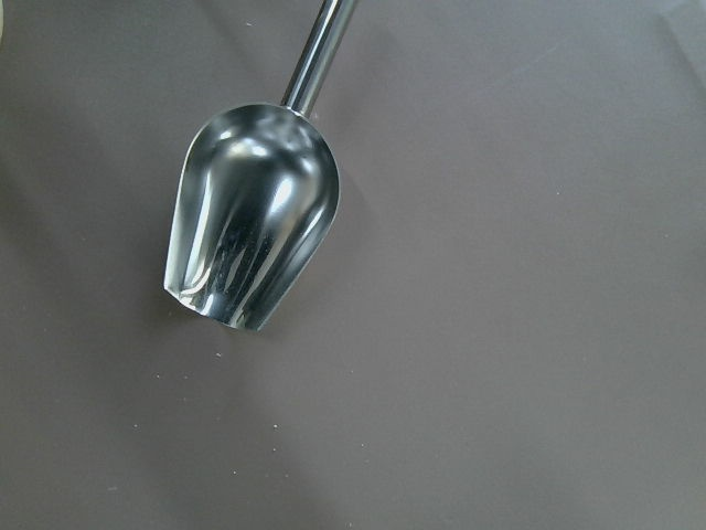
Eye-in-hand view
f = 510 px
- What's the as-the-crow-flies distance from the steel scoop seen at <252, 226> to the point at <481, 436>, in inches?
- ~8 in
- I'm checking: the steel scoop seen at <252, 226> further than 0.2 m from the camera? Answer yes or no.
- Yes
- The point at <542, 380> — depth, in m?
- ~0.35 m
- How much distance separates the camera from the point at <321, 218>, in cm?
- ~31 cm
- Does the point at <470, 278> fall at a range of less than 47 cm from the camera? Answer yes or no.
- Yes
